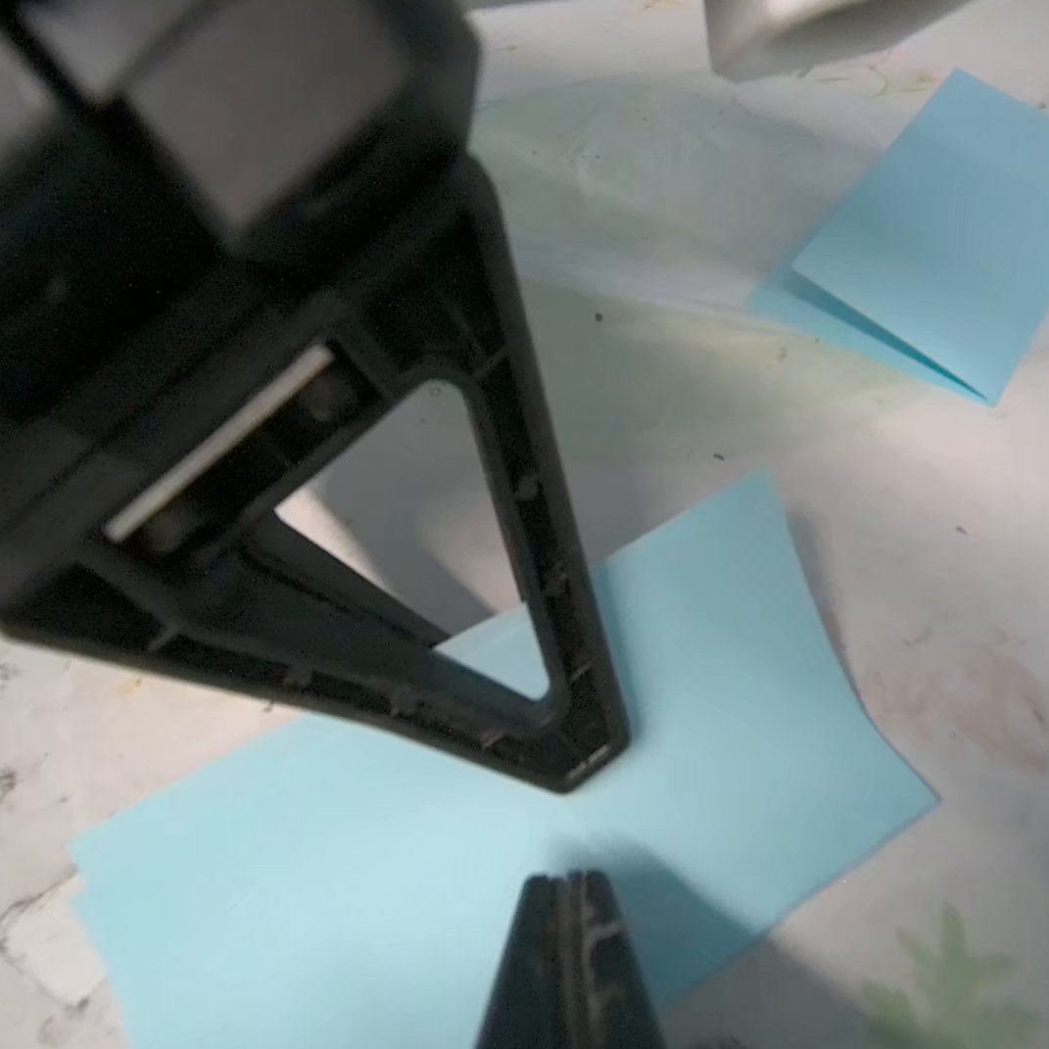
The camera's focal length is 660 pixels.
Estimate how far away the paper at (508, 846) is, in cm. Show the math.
True size ≈ 12.2 cm
Edges: (131, 1048), (842, 669)
Size in pixels = sqrt((842 - 131)^2 + (1048 - 669)^2) = 806 px
Depth = focal length * true size / size in pixels = 660 * 12.2 / 806 = 10.0 cm
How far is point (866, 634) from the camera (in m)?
0.12
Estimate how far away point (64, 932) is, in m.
0.11
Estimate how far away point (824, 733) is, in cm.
11.0
